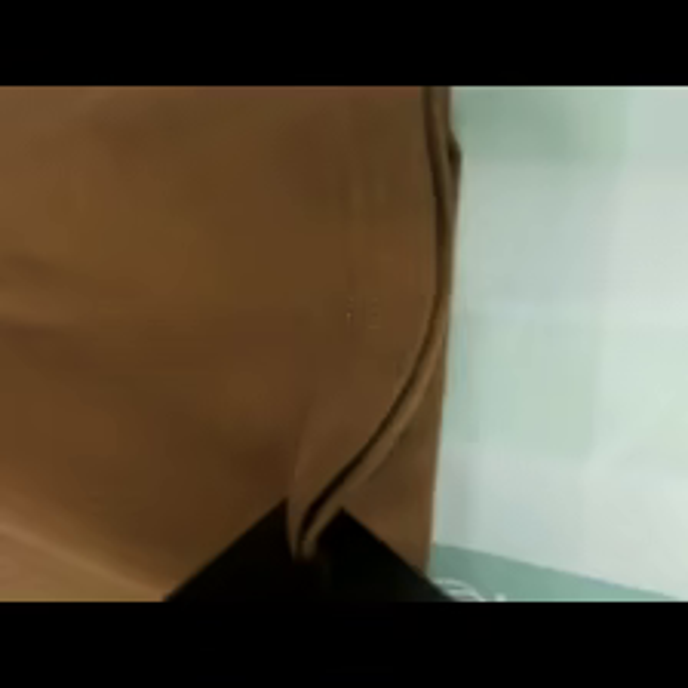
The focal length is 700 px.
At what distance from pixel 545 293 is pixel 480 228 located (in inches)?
0.99

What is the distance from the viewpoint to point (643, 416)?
0.196 m

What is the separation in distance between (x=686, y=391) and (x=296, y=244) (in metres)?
0.118

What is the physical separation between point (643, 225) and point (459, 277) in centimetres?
4.9

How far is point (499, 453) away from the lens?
223mm

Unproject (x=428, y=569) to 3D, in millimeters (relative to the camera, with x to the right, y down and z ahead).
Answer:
(47, 68, 257)

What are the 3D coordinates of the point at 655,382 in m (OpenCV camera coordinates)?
(0.096, 0.000, 0.190)

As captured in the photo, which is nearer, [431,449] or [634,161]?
[634,161]

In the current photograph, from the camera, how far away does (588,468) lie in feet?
0.695

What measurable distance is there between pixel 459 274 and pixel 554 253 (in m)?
0.027

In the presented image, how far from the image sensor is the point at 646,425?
19.7cm

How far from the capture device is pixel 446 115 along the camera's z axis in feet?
0.609

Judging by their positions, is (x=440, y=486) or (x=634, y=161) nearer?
(x=634, y=161)

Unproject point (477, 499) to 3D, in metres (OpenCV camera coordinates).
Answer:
(0.060, 0.039, 0.235)

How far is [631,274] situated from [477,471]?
0.262ft

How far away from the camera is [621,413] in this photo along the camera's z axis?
0.653 feet

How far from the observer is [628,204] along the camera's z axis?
0.570ft

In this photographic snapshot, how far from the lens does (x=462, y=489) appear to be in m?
0.237

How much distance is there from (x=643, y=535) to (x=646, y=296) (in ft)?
0.255

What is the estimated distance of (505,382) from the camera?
0.693 feet
